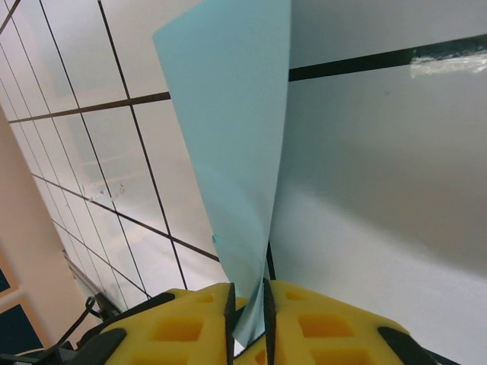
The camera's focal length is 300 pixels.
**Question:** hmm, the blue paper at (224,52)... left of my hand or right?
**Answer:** Left.

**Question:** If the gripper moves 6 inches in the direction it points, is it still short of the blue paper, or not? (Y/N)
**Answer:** N.

